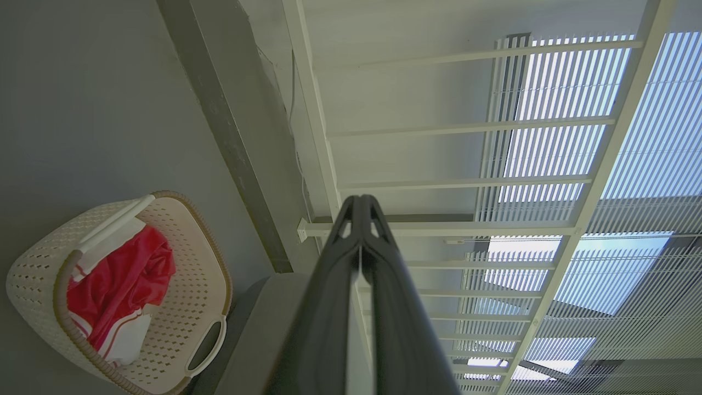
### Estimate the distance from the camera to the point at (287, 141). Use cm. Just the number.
97.8

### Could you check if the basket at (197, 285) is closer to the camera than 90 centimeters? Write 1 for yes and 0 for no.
1

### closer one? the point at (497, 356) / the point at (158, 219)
point at (158, 219)

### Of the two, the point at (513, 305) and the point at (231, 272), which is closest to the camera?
point at (231, 272)

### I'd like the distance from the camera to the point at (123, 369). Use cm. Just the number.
39.7

